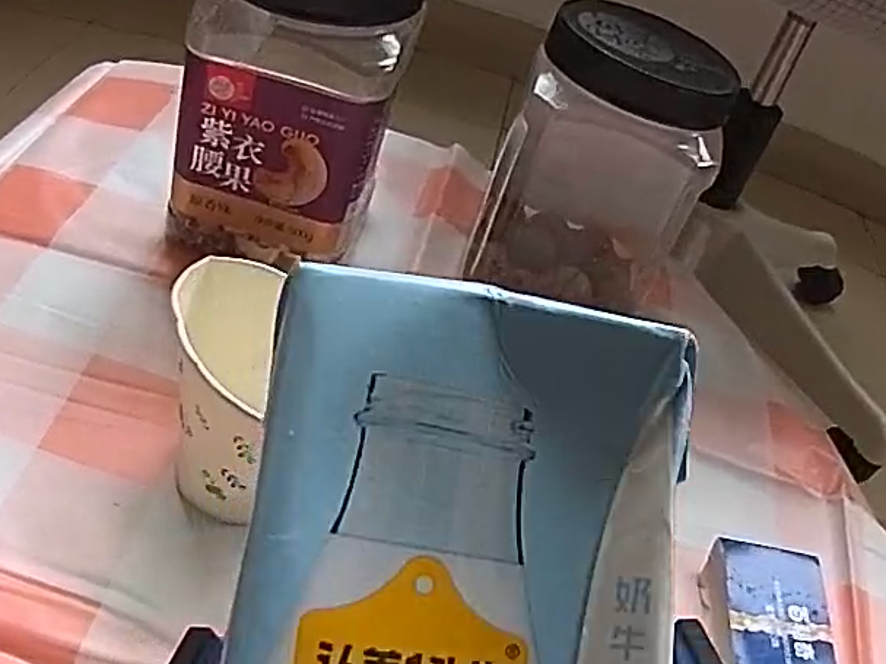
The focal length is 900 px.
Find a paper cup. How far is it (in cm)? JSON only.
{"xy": [224, 305], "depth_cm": 33.4}
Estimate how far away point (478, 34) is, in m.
1.235
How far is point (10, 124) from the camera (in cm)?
91.8
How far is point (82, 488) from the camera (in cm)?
34.0
